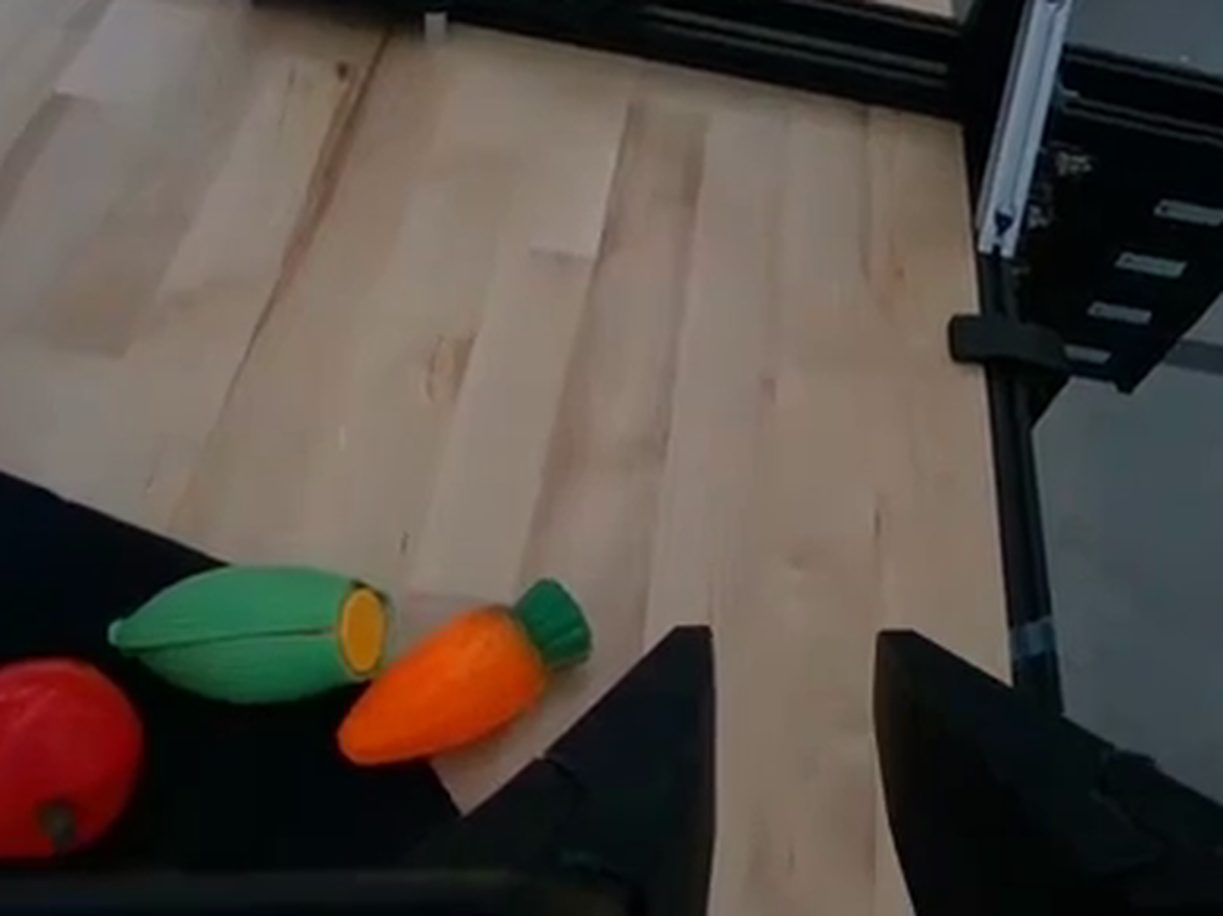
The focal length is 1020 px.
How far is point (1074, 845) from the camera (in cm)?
6.3
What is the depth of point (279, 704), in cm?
34.7
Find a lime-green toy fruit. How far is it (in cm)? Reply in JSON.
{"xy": [258, 636], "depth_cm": 32.1}
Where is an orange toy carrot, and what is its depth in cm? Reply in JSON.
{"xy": [455, 689], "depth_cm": 33.9}
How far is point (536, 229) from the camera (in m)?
0.502
